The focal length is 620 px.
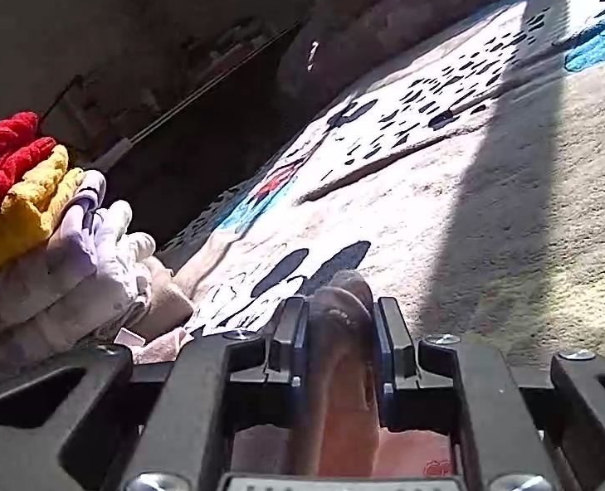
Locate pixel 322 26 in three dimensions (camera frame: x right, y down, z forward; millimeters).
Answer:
(47, -550, 1488)

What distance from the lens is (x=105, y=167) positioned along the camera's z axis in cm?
144.1

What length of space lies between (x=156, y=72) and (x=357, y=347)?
2.209 metres

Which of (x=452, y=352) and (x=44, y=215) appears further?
(x=44, y=215)

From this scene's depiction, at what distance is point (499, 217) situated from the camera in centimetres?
34.1

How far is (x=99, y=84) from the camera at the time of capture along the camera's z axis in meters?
2.031

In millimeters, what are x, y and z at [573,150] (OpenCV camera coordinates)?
(162, -54, 344)

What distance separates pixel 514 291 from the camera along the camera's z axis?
0.275m

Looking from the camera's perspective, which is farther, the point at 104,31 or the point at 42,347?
the point at 104,31

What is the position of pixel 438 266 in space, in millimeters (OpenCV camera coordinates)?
(76, 13, 343)

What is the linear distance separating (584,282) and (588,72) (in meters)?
0.267

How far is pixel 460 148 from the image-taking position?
1.619ft

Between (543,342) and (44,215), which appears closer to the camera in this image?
(543,342)

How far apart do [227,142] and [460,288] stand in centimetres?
150.6

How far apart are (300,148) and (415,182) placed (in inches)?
23.38

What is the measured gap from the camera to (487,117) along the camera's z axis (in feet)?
1.692

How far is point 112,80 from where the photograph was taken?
6.779ft

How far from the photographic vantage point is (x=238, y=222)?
845 millimetres

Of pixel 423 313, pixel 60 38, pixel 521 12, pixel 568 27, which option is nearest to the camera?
pixel 423 313

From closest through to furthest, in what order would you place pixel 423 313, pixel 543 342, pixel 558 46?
pixel 543 342 < pixel 423 313 < pixel 558 46

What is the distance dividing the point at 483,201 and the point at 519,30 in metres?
0.465

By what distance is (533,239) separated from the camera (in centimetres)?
29.9

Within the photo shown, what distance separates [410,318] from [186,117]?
146.4 centimetres
